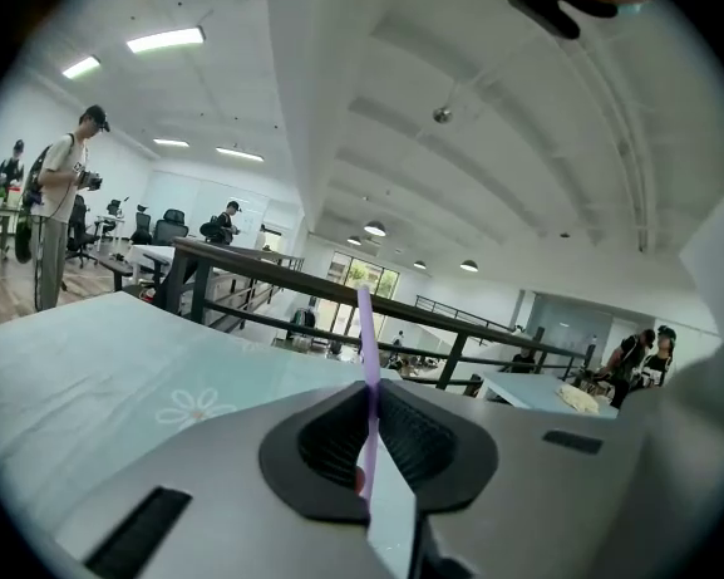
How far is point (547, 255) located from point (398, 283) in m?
5.04

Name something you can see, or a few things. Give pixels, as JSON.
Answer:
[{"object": "thin purple straw", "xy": [367, 342]}]

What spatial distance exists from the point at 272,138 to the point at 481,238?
6300 millimetres

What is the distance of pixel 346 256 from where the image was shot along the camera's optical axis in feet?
23.22

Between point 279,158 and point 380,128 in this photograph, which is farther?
point 279,158

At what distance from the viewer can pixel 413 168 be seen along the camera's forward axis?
3.50 metres

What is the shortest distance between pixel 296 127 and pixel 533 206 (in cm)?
442.8

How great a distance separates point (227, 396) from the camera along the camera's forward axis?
335mm

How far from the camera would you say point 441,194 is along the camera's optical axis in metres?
4.03

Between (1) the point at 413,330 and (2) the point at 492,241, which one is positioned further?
(1) the point at 413,330

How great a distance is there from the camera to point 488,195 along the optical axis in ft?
10.79

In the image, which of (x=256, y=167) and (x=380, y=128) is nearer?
(x=380, y=128)

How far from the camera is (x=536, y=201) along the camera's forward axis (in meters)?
2.71

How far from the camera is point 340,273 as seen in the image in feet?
23.18

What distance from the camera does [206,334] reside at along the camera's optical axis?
0.53m

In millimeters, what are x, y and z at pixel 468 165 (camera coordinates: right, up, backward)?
(1904, 2267, -2776)

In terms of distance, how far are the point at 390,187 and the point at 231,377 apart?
499.5 centimetres

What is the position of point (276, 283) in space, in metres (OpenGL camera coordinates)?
(-0.349, 0.026, -0.742)
